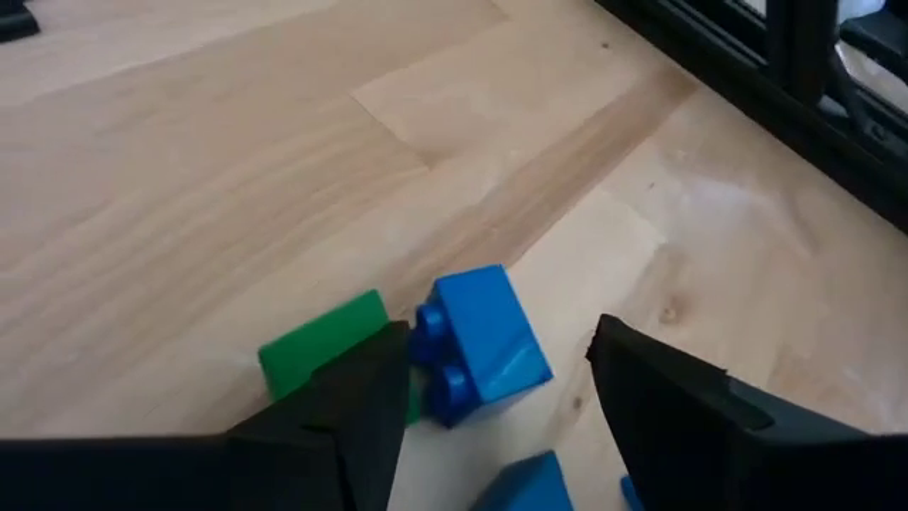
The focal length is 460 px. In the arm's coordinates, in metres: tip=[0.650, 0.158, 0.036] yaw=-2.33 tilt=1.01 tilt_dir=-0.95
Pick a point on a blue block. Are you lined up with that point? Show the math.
Blue block: pixel (483, 341)
Going straight down, the gripper lands at: (500, 335)
Offset right in the picture: about -0.005 m
Offset up in the picture: about -0.002 m
Picture right, in the arm's axes = (cos(yaw), sin(yaw)) = (cos(-2.33), sin(-2.33)) = (-0.688, -0.725)
Picture up, in the arm's axes = (-sin(yaw), cos(yaw)) = (0.725, -0.688)
Move = offset right * picture right + offset up * picture up = -0.005 * (-0.688, -0.725) + (-0.002) * (0.725, -0.688) = (0.002, 0.005) m
New position = tip + move = (0.650, 0.158) + (0.002, 0.005) = (0.652, 0.163) m
Distance to move = sqrt(0.002^2 + 0.005^2) = 0.005 m
Lined up (within 0.02 m)? 0.005 < 0.02, so yes
